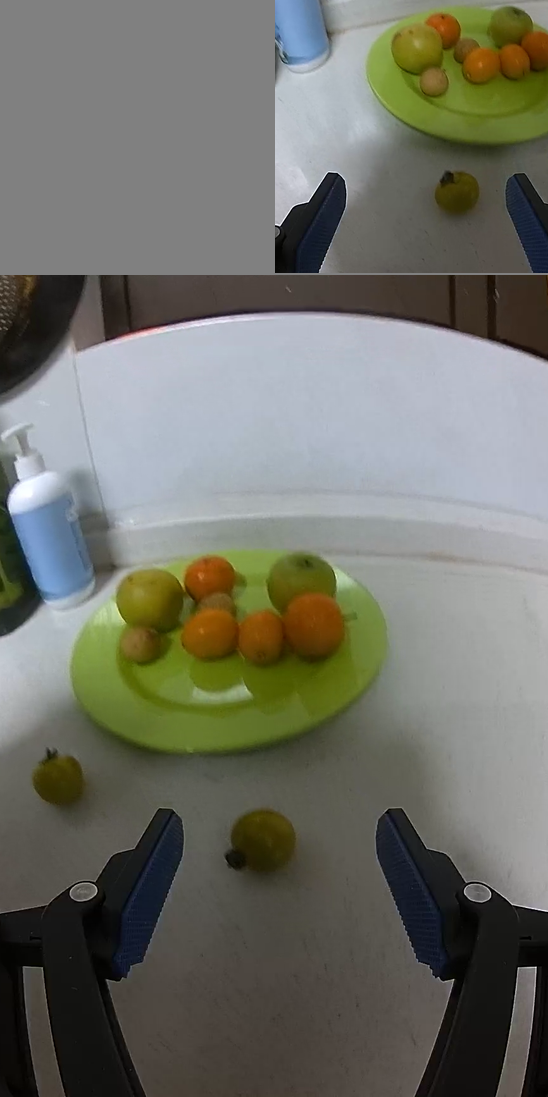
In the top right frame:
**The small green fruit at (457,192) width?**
3 centimeters

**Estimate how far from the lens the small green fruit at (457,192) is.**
17 centimeters

